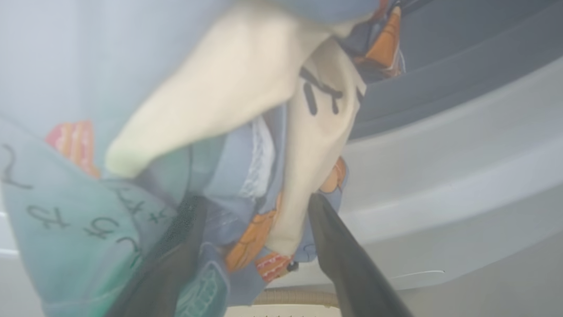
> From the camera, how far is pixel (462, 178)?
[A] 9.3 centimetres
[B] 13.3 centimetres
B
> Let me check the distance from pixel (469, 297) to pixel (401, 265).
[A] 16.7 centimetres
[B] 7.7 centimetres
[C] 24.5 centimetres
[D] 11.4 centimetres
C
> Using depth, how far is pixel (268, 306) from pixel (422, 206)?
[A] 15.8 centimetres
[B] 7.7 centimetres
A
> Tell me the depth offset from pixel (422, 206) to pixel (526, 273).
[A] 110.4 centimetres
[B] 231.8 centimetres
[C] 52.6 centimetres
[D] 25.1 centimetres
D
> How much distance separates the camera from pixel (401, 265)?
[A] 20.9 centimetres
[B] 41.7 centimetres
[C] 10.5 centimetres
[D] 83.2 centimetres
A
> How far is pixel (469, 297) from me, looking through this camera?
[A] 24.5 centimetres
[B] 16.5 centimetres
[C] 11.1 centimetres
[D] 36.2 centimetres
D
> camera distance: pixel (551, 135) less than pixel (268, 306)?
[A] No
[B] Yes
B
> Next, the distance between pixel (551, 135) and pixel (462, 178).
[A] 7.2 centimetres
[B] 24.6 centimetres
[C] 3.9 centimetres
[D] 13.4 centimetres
C
